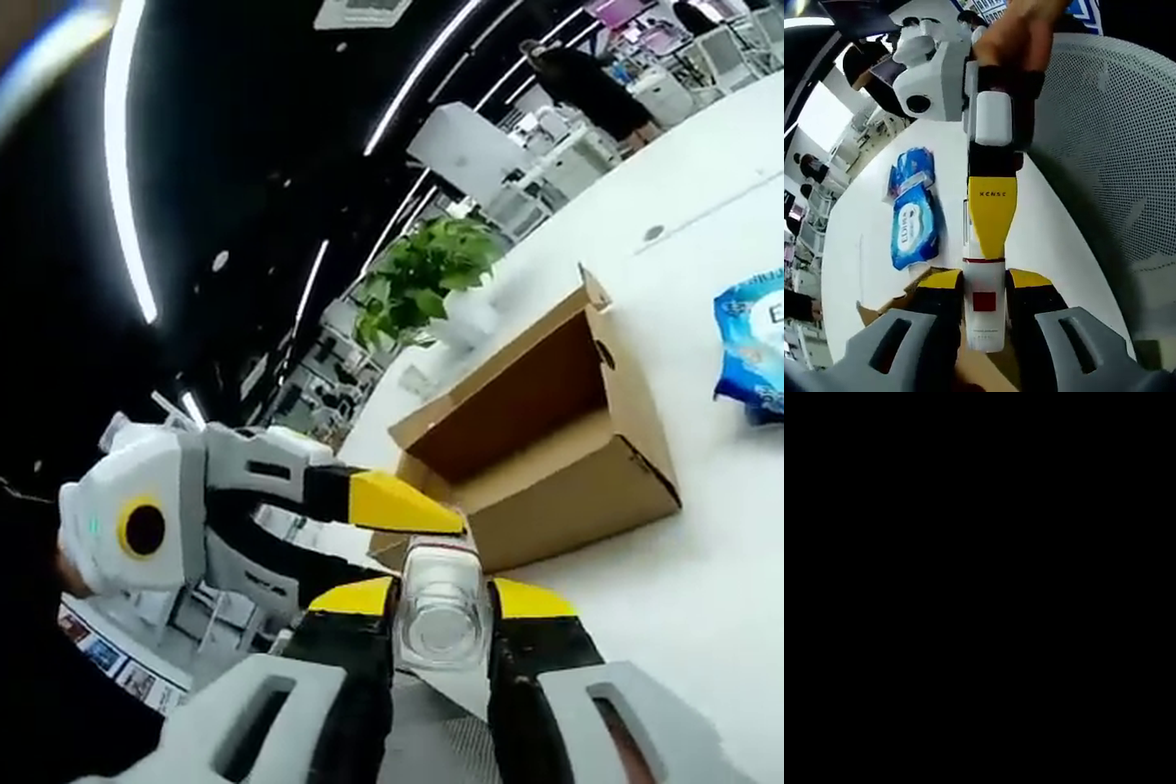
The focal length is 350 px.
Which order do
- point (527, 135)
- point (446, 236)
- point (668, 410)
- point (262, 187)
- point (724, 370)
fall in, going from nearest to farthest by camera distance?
point (724, 370) < point (668, 410) < point (446, 236) < point (262, 187) < point (527, 135)

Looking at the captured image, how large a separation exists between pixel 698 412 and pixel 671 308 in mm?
147

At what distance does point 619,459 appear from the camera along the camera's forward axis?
14.8cm

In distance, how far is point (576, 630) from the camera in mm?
58

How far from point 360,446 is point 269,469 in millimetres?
1168

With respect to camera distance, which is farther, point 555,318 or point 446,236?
point 446,236

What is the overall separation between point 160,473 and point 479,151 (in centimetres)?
576.3

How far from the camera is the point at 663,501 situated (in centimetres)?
15.5

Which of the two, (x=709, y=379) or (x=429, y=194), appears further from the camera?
(x=429, y=194)

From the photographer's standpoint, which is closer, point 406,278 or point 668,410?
point 668,410

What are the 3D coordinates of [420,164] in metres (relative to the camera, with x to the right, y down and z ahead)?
(0.321, -3.743, 4.769)

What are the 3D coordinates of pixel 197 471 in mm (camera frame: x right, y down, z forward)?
(-93, 35, 143)

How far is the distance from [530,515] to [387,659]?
0.17 metres

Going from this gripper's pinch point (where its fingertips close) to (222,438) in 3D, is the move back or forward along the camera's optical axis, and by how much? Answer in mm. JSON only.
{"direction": "forward", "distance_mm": 33}

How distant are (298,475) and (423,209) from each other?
595.6cm

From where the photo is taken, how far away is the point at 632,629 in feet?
0.44

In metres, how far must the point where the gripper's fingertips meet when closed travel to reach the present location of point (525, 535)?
0.13

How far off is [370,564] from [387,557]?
254 mm

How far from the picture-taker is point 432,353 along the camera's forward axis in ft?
3.80

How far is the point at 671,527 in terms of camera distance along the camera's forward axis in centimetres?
15.6

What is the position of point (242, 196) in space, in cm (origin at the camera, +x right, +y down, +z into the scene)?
(-148.3, -186.4, 271.2)

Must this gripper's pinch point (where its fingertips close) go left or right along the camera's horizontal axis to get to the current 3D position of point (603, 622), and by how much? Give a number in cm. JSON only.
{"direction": "right", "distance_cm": 10.3}

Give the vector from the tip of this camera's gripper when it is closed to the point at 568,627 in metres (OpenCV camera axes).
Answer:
(0.011, -0.010, -0.060)

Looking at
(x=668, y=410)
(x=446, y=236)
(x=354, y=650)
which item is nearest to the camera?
(x=354, y=650)

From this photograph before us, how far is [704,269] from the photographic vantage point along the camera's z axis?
235 mm

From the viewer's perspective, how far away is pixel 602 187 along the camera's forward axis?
2.270 ft

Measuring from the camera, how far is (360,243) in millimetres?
5194
